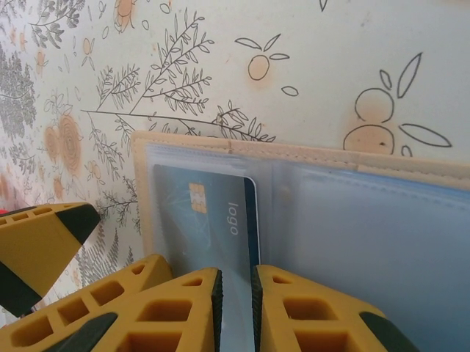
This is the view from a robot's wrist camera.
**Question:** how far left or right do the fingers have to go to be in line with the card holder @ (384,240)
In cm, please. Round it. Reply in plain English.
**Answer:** The left-right offset of the card holder @ (384,240) with respect to the end effector is 4 cm to the right.

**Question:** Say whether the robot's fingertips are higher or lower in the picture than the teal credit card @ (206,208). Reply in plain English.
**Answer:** The robot's fingertips are lower in the picture.

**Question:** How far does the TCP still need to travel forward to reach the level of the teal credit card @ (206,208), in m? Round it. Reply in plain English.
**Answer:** The gripper's remaining advance to be level with the teal credit card @ (206,208) is 0.03 m.

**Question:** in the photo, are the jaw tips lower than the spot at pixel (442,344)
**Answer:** No.

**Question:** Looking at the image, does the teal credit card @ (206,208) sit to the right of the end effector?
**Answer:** No

